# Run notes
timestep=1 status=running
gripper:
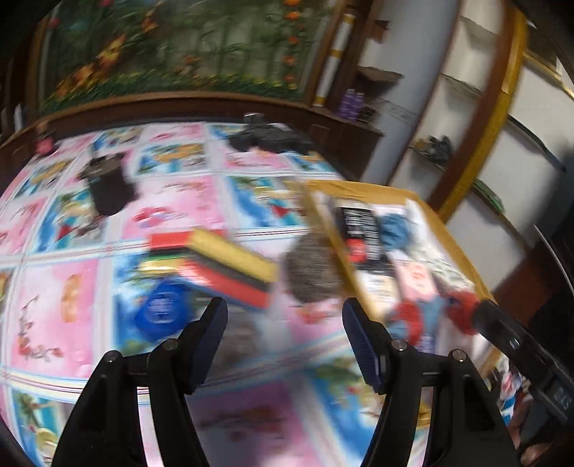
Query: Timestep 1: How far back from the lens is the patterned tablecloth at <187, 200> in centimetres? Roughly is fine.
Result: 26 centimetres
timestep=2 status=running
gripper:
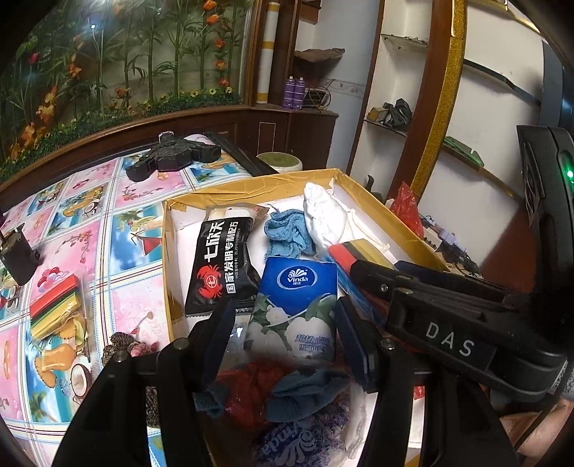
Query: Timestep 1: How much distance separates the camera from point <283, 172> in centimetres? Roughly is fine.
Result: 38 centimetres
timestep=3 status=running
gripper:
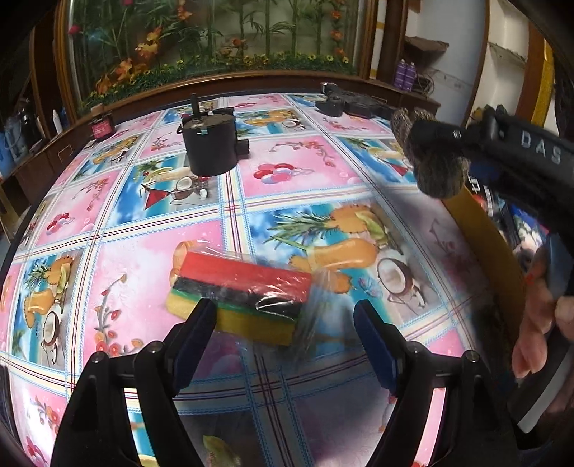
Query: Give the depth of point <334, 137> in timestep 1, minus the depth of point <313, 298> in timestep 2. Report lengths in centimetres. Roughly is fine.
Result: 116 centimetres
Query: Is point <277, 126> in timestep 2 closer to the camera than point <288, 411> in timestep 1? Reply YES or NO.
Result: NO
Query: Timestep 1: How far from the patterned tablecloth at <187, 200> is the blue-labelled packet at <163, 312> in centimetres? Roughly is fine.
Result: 17 centimetres
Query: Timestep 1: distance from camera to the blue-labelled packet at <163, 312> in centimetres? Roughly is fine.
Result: 14 centimetres
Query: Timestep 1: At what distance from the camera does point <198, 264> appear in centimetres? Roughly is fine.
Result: 16 centimetres
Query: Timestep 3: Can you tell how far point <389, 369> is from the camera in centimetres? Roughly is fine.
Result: 7 centimetres
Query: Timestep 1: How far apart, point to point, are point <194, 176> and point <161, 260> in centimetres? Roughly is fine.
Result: 18 centimetres
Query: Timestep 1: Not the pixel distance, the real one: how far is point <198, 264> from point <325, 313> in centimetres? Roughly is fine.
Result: 12 centimetres
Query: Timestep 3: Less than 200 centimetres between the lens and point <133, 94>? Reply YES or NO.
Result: YES
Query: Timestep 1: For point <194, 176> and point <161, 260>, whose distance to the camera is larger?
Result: point <194, 176>
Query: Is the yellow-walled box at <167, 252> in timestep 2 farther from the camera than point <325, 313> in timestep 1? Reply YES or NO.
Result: NO
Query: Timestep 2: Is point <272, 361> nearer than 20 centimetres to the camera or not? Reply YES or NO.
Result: YES
